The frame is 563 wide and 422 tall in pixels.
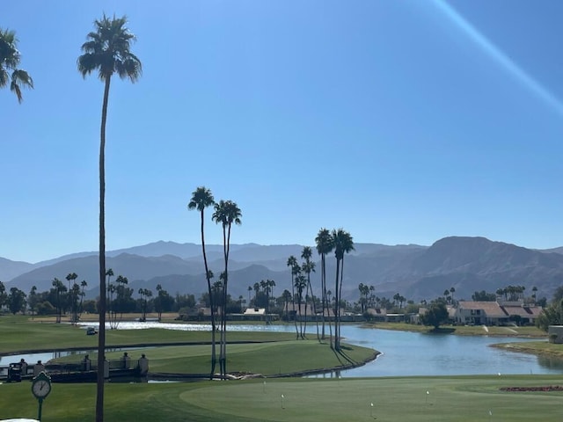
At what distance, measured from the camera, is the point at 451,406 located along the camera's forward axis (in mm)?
33188

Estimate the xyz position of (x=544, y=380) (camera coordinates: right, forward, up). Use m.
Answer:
(22.44, 49.12, -14.42)

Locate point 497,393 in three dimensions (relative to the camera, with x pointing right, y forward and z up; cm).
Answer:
(1474, 3938, -1246)

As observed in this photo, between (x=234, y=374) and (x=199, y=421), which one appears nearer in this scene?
(x=199, y=421)

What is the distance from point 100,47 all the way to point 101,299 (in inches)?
531

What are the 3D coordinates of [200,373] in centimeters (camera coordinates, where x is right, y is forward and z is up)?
(-952, 6750, -1899)

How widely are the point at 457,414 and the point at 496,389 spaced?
13321mm

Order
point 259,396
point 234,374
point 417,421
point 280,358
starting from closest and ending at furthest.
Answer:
point 417,421 < point 259,396 < point 234,374 < point 280,358

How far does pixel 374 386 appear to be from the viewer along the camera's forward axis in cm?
4456

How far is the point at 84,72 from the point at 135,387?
23197 mm

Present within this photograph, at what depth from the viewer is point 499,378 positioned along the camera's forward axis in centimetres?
5194

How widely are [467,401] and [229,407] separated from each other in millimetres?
14445

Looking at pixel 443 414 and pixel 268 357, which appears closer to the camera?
pixel 443 414

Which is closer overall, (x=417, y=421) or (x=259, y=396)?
(x=417, y=421)

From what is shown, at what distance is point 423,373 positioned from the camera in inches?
2857

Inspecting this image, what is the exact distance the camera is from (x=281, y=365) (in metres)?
74.4

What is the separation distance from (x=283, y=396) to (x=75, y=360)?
45.1 m

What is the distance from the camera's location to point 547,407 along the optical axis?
32000mm

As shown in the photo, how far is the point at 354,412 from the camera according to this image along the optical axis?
3136 centimetres

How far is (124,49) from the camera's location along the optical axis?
102ft

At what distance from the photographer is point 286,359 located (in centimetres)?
7944

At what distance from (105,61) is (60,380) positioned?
3662 cm

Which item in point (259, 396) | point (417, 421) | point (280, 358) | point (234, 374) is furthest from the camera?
point (280, 358)
